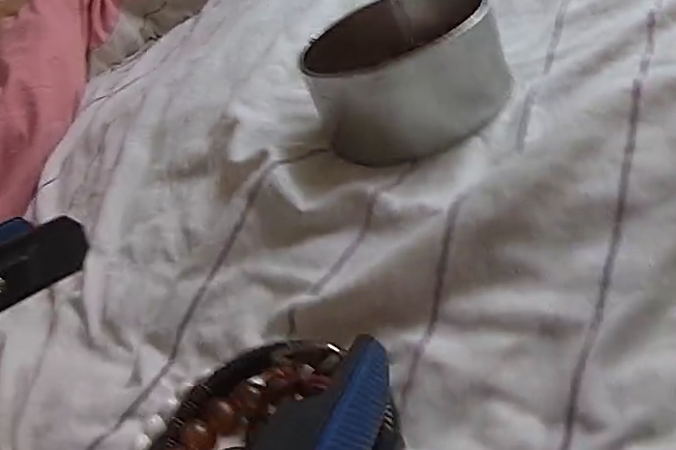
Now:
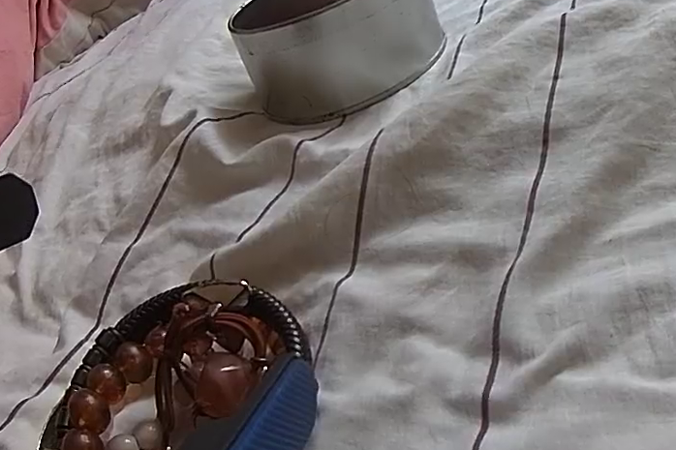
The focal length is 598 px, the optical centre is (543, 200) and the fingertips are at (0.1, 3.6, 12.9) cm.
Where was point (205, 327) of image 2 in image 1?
[294, 388]
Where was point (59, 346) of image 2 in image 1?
[134, 381]
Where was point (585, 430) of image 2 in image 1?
out of view
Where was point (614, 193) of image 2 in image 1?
out of view
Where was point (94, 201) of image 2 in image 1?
[160, 230]
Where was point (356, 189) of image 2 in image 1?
[437, 253]
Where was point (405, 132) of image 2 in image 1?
[487, 201]
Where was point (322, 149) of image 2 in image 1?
[397, 202]
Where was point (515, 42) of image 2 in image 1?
[591, 109]
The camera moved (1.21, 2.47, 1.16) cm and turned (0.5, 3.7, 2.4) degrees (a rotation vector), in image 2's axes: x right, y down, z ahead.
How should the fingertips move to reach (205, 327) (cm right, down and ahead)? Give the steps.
Same point in image 1: (294, 388)
Lens distortion: noticeable, but triangulation still works here
Corrected for the turn = (294, 388) rotated by (-0.5, -3.7, -2.4) degrees = (255, 411)
Shift in y = 411 - 327 = 84 px
Pixels from centre = 411 - 200 = 211 px
Depth = (focal length × move down - pixels from centre × move ahead) / shift = (598 × 2.47 - 211 × 1.16) / 84 = (1477.06 - 244.76) / 84 = 1232.3 / 84 = 14.7 cm
Right of the camera ≈ -9.5 cm
Down from the camera ≈ 3.6 cm
From the fingertips = (right, down, depth) - fingertips = (-9.5, 3.6, 14.7) - (0.1, 3.6, 12.9) = (-9.6, 0.0, 1.8) cm
Between the fingers? no
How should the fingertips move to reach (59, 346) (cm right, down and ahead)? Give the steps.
Same point in image 1: (134, 381)
Lens distortion: too large to triangulate
Estimated depth ≈ 16.3 cm
Right of the camera ≈ -18.0 cm
Down from the camera ≈ 5.5 cm
From the fingertips = (right, down, depth) - fingertips = (-18.0, 5.5, 16.3) - (0.1, 3.6, 12.9) = (-18.1, 1.9, 3.4) cm
Between the fingers? no
